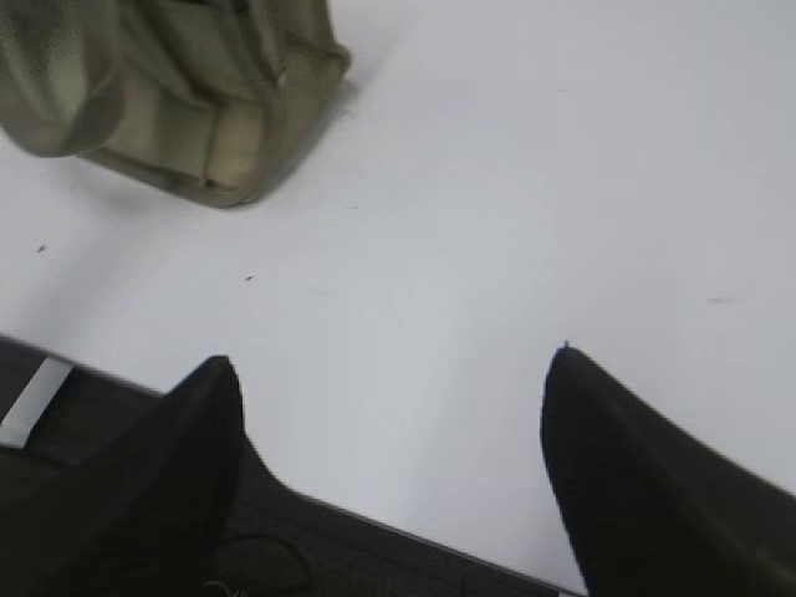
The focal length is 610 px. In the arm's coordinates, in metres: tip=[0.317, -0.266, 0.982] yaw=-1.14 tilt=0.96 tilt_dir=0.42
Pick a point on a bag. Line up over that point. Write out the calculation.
Bag: pixel (188, 101)
Where the gripper would land: (382, 544)
Offset right in the picture ≈ -0.124 m
Offset up in the picture ≈ 0.257 m
Picture right, in the arm's axes = (cos(yaw), sin(yaw)) = (cos(-1.14), sin(-1.14)) = (0.418, -0.909)
Picture up, in the arm's axes = (-sin(yaw), cos(yaw)) = (0.909, 0.418)
Move = offset right × picture right + offset up × picture up = -0.124 × (0.418, -0.909) + 0.257 × (0.909, 0.418) = (0.182, 0.220) m
Target = tip + move = (0.317, -0.266) + (0.182, 0.220) = (0.499, -0.046) m
Length of the move = √(0.182² + 0.220²) = 0.286 m
Already lined up (within 0.02 m)? 0.286 ≥ 0.02, so no
